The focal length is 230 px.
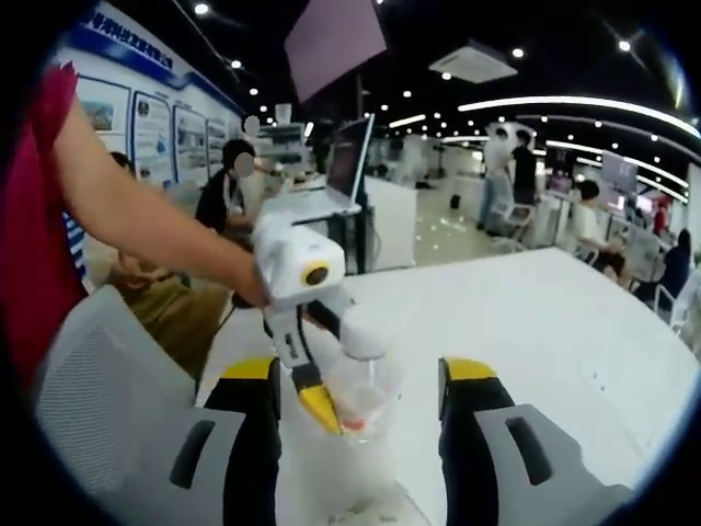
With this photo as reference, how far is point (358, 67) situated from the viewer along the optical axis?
1.342ft

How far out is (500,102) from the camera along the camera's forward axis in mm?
3154

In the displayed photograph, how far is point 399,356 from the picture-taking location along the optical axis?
1.058 feet

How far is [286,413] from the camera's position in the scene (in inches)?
9.03

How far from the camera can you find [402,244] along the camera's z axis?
2.10 m

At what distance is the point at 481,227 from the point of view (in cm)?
324.0

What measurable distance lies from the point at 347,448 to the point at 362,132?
63.8 centimetres

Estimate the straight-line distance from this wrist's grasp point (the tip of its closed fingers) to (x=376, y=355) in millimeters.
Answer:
13

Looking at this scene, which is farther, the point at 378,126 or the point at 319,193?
the point at 378,126

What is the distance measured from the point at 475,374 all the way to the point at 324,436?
0.21m

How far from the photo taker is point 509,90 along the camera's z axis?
8.654ft

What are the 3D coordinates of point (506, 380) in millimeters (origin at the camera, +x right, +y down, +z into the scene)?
(220, 178, 251)

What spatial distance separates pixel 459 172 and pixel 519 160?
90.31 inches

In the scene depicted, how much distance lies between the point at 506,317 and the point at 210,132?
3.89m

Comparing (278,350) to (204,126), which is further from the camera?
(204,126)

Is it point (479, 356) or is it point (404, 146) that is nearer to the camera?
point (479, 356)

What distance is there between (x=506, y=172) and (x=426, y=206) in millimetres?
2188

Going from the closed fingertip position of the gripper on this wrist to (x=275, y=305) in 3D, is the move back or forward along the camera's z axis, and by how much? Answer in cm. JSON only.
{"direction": "forward", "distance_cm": 7.6}

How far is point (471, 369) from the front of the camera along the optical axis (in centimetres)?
8.5

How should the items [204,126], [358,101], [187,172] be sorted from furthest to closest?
1. [204,126]
2. [187,172]
3. [358,101]

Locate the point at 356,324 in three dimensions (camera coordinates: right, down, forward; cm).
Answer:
(0.1, 3.9, 13.2)

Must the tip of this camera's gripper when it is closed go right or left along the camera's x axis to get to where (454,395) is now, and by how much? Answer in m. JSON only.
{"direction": "right", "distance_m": 0.026}

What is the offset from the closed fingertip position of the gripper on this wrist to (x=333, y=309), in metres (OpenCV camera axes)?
(-0.034, -0.002, 0.108)

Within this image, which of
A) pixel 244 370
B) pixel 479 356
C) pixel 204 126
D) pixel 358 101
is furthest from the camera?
pixel 204 126

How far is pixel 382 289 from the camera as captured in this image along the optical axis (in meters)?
0.50

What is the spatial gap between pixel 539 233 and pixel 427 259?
1898 mm

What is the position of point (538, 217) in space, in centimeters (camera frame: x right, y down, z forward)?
(257.7, -57.3, 249.3)
